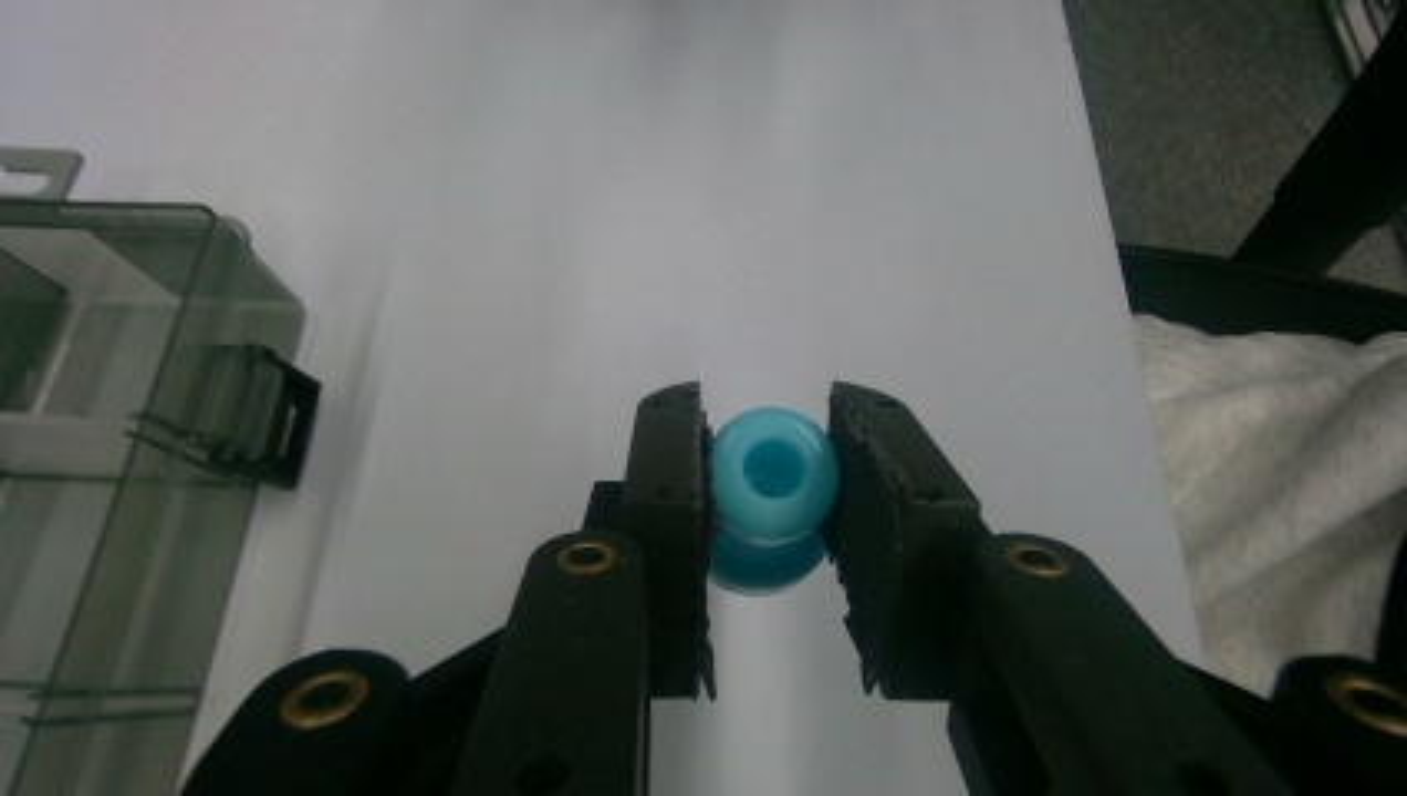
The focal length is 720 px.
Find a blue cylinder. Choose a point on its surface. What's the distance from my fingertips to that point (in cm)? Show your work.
Where the fingertips would meet: pixel (765, 446), depth ≈ 11.4 cm
Blue cylinder: pixel (774, 456), depth ≈ 10.0 cm
Ahead = object depth - fingertip depth = 10.0 - 11.4 = -1.4 cm
Right of the fingertips ≈ 0.0 cm
Down from the fingertips ≈ 0.1 cm
Total distance = sqrt(ahead^2 + right^2 + down^2) = sqrt((-1.4)^2 + 0.0^2 + 0.1^2) = 1.4 cm
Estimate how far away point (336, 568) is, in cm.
16.8
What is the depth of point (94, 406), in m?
0.180
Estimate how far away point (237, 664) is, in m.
0.160
